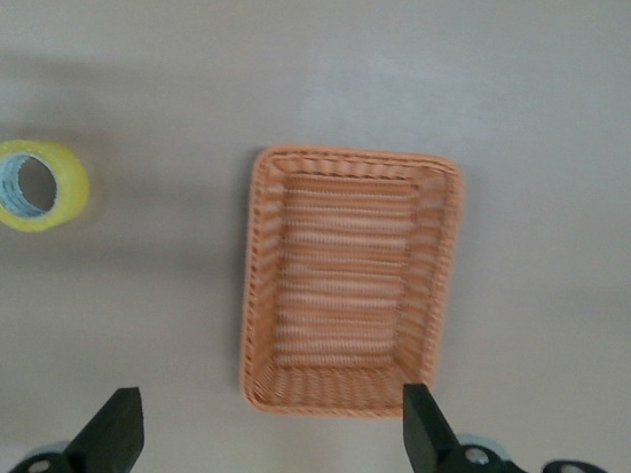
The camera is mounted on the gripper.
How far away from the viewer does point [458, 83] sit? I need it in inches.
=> 21.8 inches.
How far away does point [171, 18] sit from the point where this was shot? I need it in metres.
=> 0.522 metres.
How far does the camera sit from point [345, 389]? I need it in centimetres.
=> 60.3 centimetres.
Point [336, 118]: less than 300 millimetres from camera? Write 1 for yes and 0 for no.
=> 0
